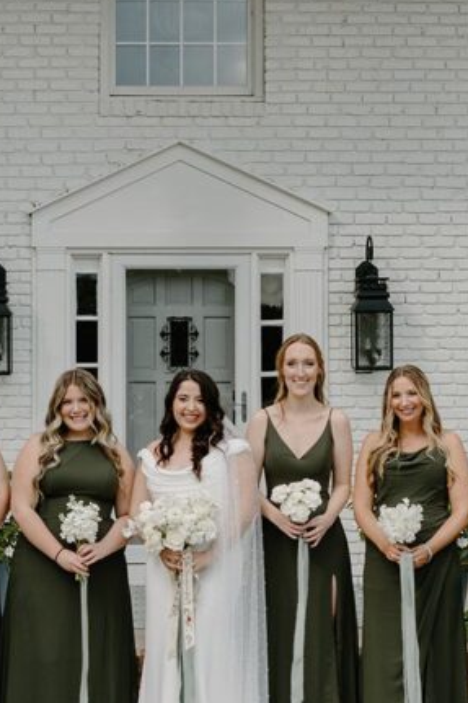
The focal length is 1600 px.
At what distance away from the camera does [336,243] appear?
12172mm

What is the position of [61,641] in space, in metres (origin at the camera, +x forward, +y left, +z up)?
(6.79, 0.73, -1.23)

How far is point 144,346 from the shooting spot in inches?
482

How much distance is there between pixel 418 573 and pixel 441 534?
21 centimetres

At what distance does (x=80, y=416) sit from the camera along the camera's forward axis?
683 cm

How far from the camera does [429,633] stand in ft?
22.4

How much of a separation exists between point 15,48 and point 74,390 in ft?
19.3

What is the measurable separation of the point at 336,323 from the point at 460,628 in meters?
5.43

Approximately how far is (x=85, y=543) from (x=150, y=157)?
5.76 metres

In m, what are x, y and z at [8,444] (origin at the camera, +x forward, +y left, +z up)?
(12.00, 1.69, -0.70)

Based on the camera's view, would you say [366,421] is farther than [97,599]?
Yes

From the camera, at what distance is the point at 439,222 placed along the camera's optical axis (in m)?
12.2

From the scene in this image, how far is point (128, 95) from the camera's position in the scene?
39.9 feet

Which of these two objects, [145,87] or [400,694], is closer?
[400,694]

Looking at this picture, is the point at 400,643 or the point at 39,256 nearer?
the point at 400,643

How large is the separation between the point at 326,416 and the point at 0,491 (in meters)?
1.45

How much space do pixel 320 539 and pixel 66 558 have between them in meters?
1.08

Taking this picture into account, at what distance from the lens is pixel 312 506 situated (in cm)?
672

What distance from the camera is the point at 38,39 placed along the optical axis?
474 inches

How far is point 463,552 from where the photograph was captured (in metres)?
7.96

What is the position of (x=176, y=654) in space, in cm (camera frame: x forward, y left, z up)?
(673, 24, -127)
